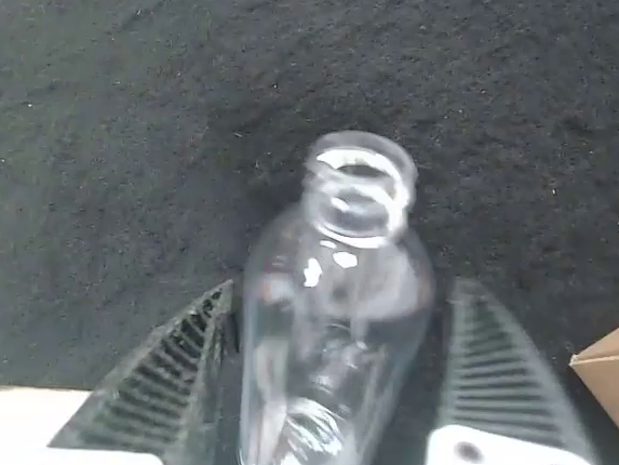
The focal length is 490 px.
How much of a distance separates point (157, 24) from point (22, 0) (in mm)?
85

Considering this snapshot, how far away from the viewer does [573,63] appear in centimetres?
21.6

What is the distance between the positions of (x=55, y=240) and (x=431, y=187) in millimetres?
167

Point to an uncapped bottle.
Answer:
(331,326)

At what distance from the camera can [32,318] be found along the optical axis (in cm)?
20.8

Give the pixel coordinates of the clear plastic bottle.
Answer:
[354,251]

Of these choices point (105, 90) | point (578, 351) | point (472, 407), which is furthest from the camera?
point (105, 90)

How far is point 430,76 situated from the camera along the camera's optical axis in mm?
221

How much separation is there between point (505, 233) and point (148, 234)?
5.90 inches

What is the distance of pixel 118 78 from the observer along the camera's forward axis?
241 mm

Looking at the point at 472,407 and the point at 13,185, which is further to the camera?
the point at 13,185

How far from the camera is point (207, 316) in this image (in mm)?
107

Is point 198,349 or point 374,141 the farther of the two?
point 374,141

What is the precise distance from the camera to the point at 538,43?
22.1cm

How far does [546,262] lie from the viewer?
19.3 cm

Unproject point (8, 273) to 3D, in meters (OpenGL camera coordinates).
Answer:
(-0.135, -0.018, -0.216)

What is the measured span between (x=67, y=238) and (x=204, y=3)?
13.4 centimetres

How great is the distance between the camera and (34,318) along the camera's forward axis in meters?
0.208

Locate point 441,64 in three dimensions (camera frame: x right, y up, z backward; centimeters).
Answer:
(5.9, 7.5, -22.3)
